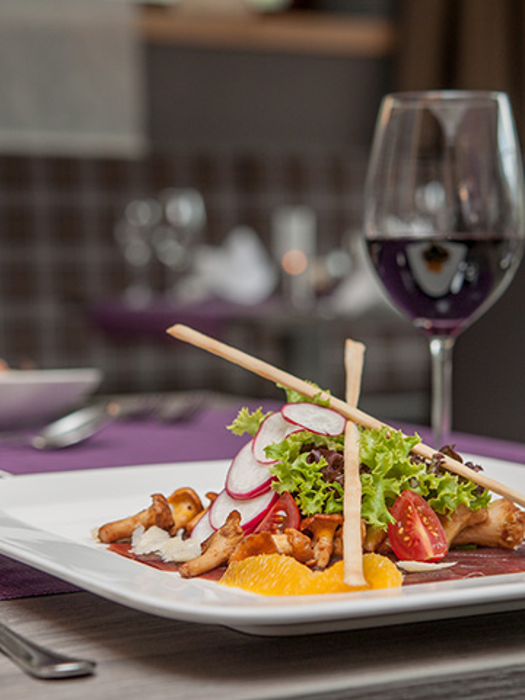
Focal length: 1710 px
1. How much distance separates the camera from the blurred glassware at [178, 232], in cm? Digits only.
373
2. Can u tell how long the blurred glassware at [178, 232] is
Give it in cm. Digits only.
24
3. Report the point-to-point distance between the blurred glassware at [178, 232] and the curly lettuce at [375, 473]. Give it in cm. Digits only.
303
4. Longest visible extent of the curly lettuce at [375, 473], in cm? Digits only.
12
